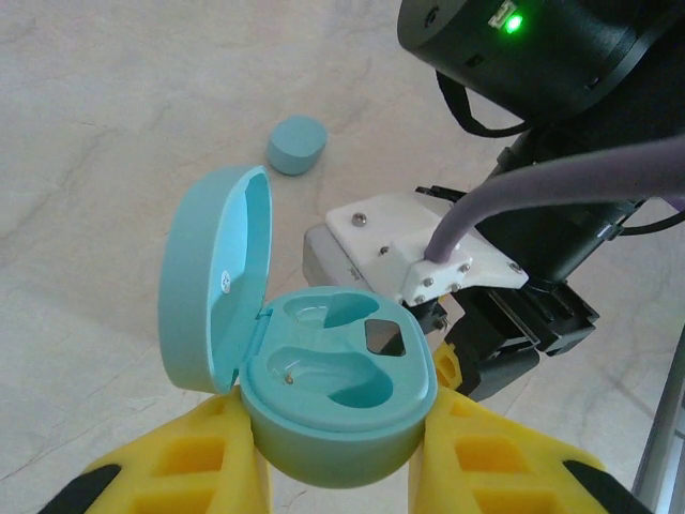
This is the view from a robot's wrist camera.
What's the depth of the point at (279, 16) in this frame?
Roughly 51.6 cm from the viewpoint.

How far into the scene is the point at (211, 210), counting from the camera?
It's about 6.7 cm away.

How far is the point at (169, 368) from where the picture was taken?
The point at (169, 368) sits about 6.6 cm away.

Say the depth of the point at (542, 382).
Maybe 31.3 cm.

Which is closer: the point at (195, 260), the point at (539, 137)?
The point at (195, 260) is closest.

Checking: how far is the point at (379, 473) from my camera right now?
It's 7.3 cm away.

Not the pixel distance, the real one: how far is the point at (542, 382) from the point at (539, 137)?
Around 21.5 cm.

